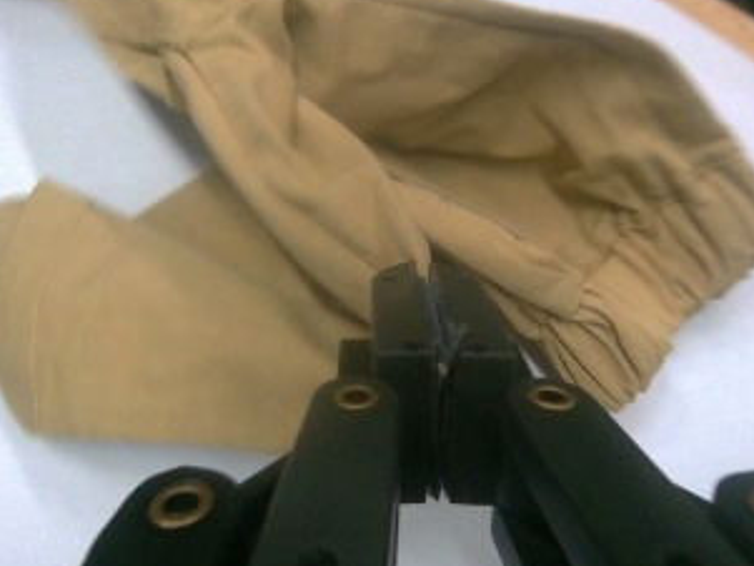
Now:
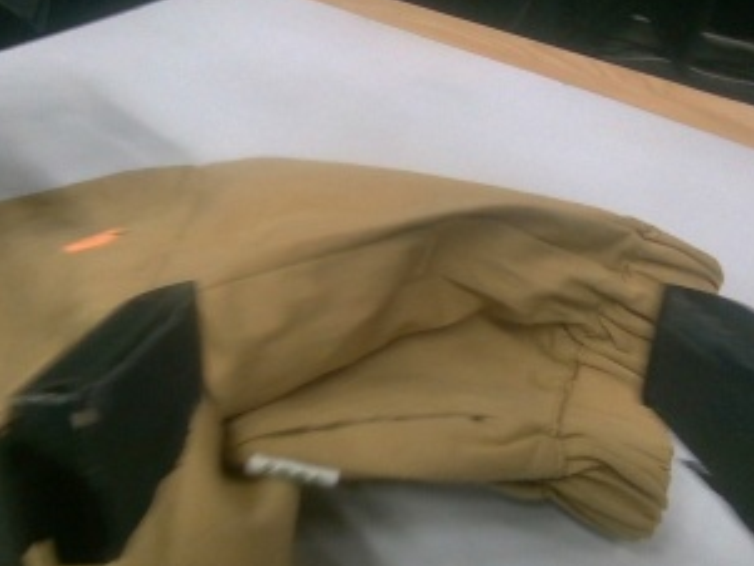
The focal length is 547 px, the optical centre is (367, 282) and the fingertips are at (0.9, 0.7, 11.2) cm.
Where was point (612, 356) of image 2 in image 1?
[648, 256]
